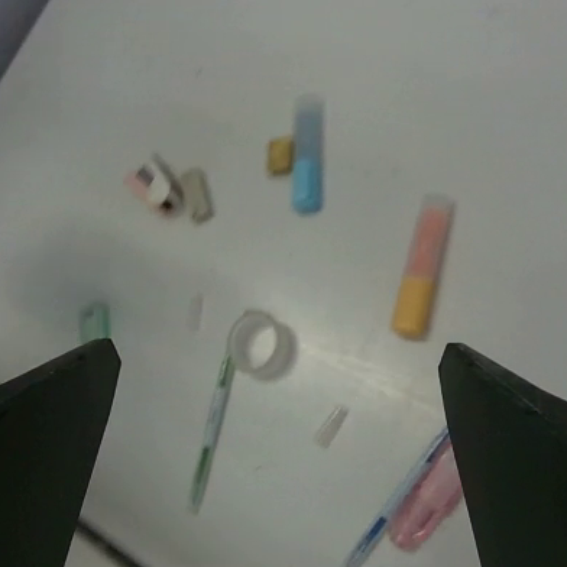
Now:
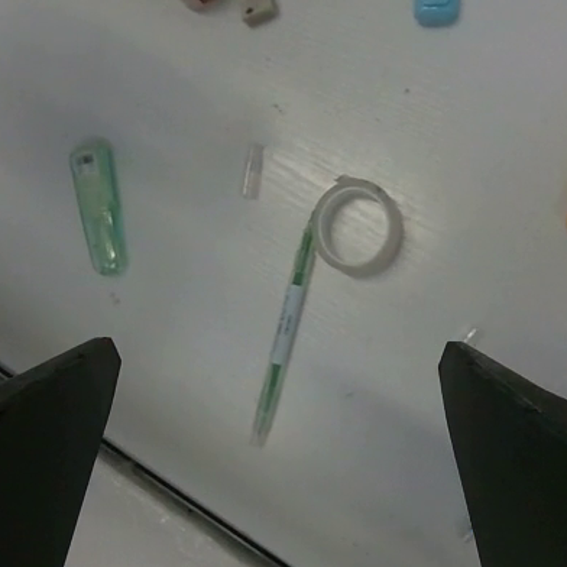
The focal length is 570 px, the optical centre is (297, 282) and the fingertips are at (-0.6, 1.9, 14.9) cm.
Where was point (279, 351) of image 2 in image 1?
[208, 436]
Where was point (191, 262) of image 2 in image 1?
[153, 378]
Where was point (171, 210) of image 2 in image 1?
[143, 343]
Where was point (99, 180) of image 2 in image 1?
[96, 326]
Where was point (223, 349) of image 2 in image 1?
[171, 439]
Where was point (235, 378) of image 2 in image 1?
[178, 460]
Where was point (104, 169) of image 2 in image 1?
[100, 320]
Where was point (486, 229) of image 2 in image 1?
[343, 338]
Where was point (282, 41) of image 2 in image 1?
[215, 231]
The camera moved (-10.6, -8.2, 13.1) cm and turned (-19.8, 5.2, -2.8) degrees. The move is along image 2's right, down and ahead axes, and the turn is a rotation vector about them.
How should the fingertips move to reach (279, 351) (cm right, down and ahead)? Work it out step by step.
Match in image 1: (208, 436)
Lens distortion: small
Without the rotation = (208, 436) rotated by (19.8, -5.2, 2.8) degrees = (155, 231)
Shift in x = 155 - 279 = -124 px
Pixels from centre = 155 - 297 = -142 px
Depth = (focal length * move right - pixels from centre * move ahead) / shift = (570 * (-10.6) - (-142) * 13.1) / (-124) = (-6042 - (-1860.2)) / (-124) = -4181.8 / (-124) = 33.7 cm
Right of the camera = (x - centre x) * depth / focal length = (279 - 297) * 33.7 / 570 = -1.1 cm
Down from the camera = (y - centre y) * depth / focal length = (351 - 282) * 33.7 / 570 = 4.1 cm
From the fingertips = (right, down, depth) - fingertips = (-1.1, 4.1, 33.7) - (-0.6, 1.9, 14.9) = (-0.5, 2.2, 18.8) cm
Between the fingers? no
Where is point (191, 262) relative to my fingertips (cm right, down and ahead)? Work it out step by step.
Match in image 1: (153, 378)
Lens distortion: small
Without the rotation = (153, 378) rotated by (19.8, -5.2, 2.8) degrees = (96, 170)
Shift in x = 96 - 191 = -95 px
Pixels from centre = 96 - 297 = -201 px
Depth = (focal length * move right - pixels from centre * move ahead) / shift = (570 * (-10.6) - (-201) * 13.1) / (-95) = (-6042 - (-2633.1)) / (-95) = -3408.9 / (-95) = 35.9 cm
Right of the camera = (x - centre x) * depth / focal length = (191 - 297) * 35.9 / 570 = -6.7 cm
Down from the camera = (y - centre y) * depth / focal length = (262 - 282) * 35.9 / 570 = -1.3 cm
From the fingertips = (right, down, depth) - fingertips = (-6.7, -1.3, 35.9) - (-0.6, 1.9, 14.9) = (-6.1, -3.2, 21.0) cm
Between the fingers? no
